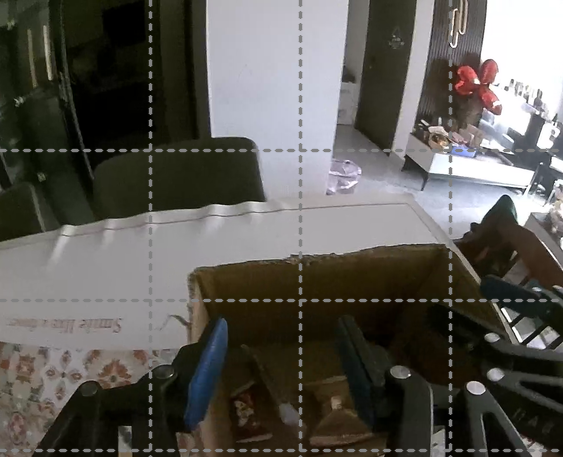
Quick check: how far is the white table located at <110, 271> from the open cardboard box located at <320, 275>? 0.354 meters.
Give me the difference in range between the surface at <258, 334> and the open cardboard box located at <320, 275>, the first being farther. 0.044 meters.
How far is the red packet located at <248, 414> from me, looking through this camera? 0.218 meters.
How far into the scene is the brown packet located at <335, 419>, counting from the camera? 0.195 meters.
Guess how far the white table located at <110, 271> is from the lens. 0.372 meters.
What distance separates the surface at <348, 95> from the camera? 3.033 meters.
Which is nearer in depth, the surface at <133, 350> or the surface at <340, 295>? The surface at <340, 295>.
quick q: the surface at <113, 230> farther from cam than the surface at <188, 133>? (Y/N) N.
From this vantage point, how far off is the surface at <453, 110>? 1.996 meters.
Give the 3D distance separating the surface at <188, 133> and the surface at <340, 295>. 1.275 meters.
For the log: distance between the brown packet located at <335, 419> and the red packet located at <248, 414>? 0.087 meters.
